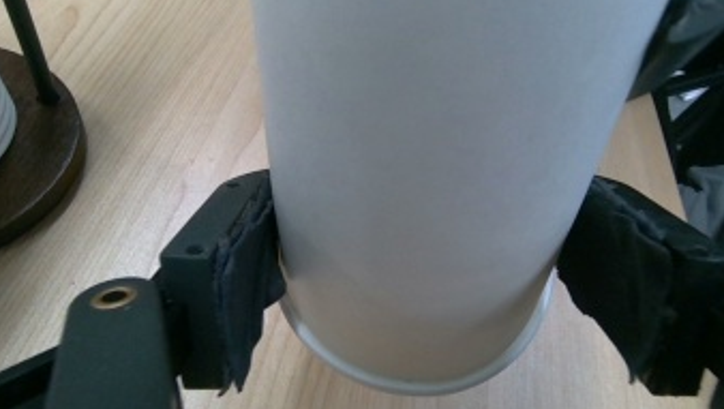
The camera depth at point 213,183 is 20.1 centimeters.
The distance from point 213,183 to point 577,264 is 15.5 centimeters.
From where the picture was taken, point 491,317 is about 8.6 centimeters away.
The picture puts point 144,183 at a depth of 19.4 centimeters.
The straight-line distance between point 166,315 and point 722,99 is 46.2 centimeters.
In camera coordinates, point 476,277 has a depth of 7.6 centimeters.
The estimated distance from point 144,183 to point 476,277 is 16.2 centimeters.
